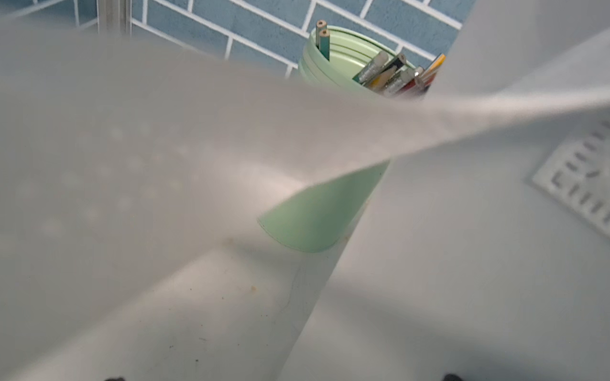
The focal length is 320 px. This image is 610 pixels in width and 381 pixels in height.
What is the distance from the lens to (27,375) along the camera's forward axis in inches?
6.79

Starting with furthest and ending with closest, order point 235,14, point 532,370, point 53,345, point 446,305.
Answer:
point 235,14 > point 53,345 > point 446,305 > point 532,370

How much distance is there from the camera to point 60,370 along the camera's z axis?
181 millimetres

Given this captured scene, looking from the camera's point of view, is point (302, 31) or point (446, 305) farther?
point (302, 31)

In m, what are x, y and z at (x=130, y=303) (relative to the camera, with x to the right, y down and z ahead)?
(-0.127, 0.077, 0.221)

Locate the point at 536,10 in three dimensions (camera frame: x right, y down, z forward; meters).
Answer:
(0.051, -0.038, 0.078)

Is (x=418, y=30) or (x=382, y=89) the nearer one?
(x=382, y=89)

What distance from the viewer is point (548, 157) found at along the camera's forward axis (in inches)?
2.99

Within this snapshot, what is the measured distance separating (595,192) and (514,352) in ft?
0.137

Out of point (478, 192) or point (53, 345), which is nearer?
point (478, 192)

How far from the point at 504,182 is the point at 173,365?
21.6 centimetres

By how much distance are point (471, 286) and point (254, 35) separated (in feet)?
1.375

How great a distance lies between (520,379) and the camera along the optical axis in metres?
0.084

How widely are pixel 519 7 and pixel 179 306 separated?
9.62 inches

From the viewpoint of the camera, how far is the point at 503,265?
0.288 feet

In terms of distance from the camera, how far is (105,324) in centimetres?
20.6

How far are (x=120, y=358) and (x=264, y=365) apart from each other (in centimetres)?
9.8

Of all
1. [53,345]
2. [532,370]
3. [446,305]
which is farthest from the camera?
[53,345]

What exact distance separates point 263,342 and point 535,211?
0.212 metres

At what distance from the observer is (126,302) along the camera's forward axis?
0.721 feet

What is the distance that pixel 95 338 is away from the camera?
199 mm

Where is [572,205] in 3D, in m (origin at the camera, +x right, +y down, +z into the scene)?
(0.057, 0.003, 0.074)

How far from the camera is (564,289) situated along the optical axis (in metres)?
0.077
